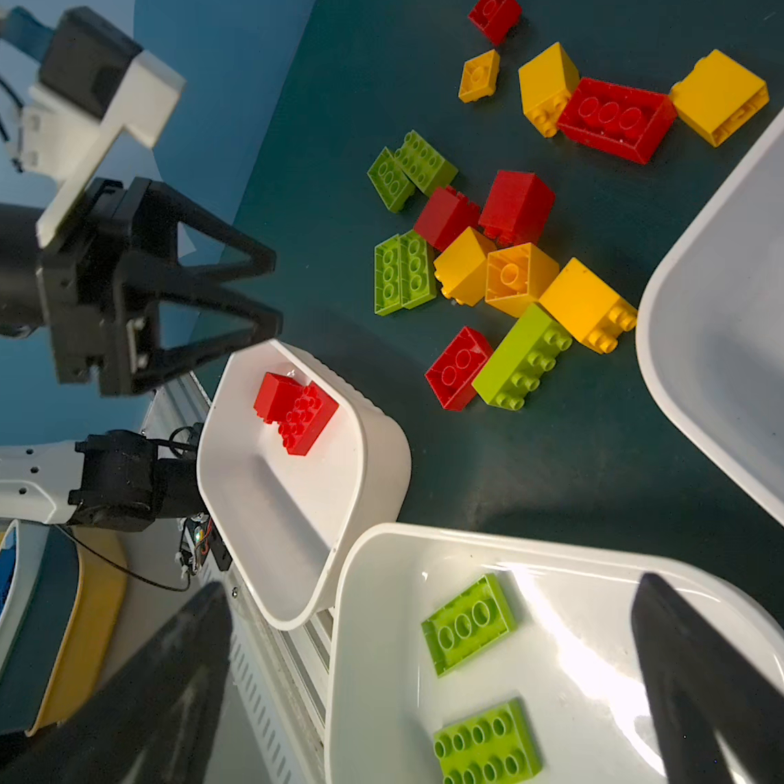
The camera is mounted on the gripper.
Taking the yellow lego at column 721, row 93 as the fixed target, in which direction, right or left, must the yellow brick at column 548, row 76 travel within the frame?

right

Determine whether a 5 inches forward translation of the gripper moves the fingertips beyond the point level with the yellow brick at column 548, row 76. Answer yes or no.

no

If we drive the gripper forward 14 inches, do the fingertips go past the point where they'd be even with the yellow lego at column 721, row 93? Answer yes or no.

yes

